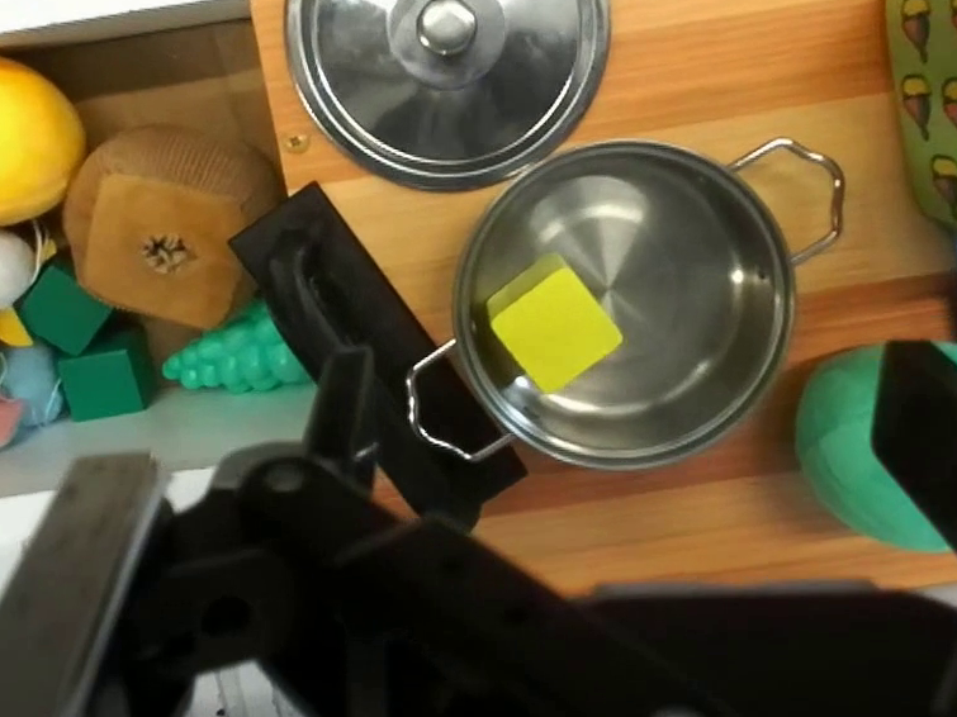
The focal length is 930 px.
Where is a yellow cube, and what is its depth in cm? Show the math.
Location: (555, 324)
Edges: (515, 278), (586, 370)
Apparent size = √((586 − 515)² + (370 − 278)²) = 116 px
Actual size ≈ 3.7 cm
Distance = focal length × actual size / apparent size = 930 × 3.7 / 116 = 29.7 cm
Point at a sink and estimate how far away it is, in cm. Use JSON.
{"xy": [36, 13], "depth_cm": 30.2}
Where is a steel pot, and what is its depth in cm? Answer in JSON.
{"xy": [673, 305], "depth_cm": 31.7}
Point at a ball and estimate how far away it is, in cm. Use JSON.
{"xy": [841, 450], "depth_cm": 29.2}
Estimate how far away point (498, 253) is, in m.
0.307
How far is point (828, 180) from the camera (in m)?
0.316
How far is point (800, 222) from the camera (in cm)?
32.0
